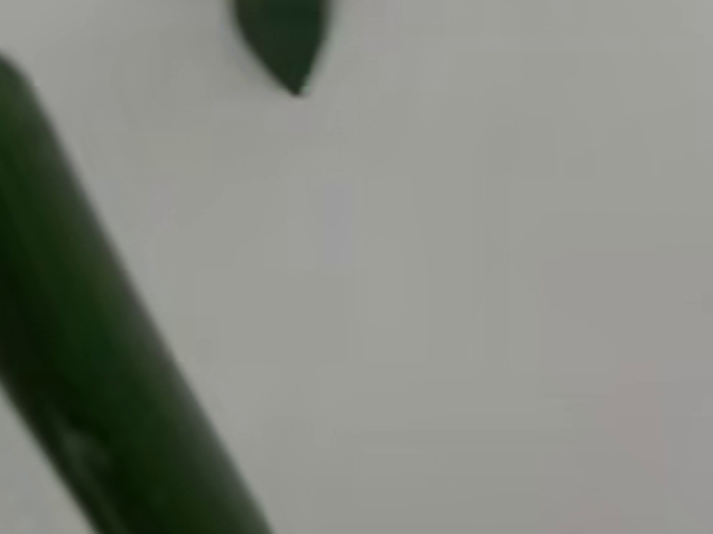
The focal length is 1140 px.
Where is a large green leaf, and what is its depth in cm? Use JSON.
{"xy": [286, 12], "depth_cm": 49.4}
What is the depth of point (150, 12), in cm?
54.6
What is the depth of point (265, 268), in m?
0.466
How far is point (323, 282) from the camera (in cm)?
45.1
